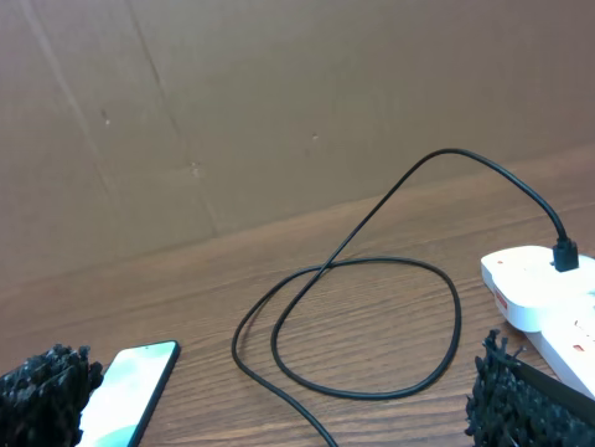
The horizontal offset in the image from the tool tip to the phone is 151 mm to the left.
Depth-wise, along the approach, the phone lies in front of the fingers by 186 mm.
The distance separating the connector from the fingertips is 265 mm.
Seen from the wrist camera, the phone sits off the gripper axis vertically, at 233 mm down.
